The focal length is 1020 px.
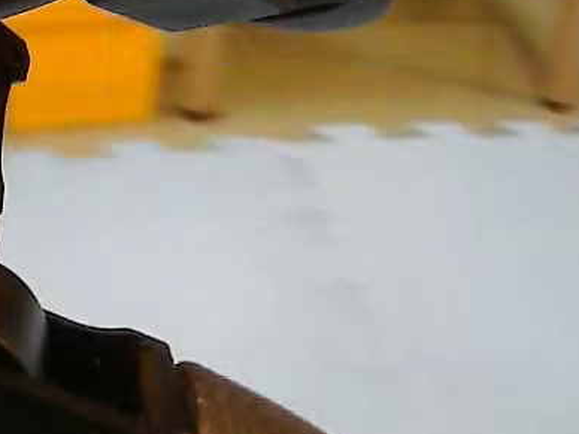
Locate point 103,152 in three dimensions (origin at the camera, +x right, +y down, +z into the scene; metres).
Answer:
(-0.096, -0.034, 0.521)

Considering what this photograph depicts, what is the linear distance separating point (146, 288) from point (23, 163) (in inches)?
5.20

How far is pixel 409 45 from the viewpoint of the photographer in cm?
206.4

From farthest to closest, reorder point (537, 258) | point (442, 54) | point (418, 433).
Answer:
point (442, 54) > point (537, 258) > point (418, 433)

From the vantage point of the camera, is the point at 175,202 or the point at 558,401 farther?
the point at 175,202

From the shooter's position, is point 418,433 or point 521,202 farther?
point 521,202

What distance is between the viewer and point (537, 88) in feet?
6.34

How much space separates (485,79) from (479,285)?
157.3cm

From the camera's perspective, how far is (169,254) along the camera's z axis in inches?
17.42

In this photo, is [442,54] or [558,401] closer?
[558,401]

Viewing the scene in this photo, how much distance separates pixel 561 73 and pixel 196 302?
5.064 ft

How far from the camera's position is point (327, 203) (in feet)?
1.60

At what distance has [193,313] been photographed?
1.334 feet

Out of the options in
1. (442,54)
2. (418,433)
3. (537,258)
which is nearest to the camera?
(418,433)

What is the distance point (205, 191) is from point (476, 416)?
0.19 meters

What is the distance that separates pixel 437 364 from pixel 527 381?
37 mm

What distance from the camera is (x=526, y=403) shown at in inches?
14.65

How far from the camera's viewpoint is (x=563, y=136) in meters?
0.57

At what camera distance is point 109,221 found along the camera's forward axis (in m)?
0.46

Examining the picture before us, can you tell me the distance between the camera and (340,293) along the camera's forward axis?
42.5 centimetres

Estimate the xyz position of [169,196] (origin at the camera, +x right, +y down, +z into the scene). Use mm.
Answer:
(-57, -10, 485)

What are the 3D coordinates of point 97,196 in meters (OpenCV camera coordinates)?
(-0.092, -0.010, 0.481)

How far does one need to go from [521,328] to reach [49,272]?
202 mm
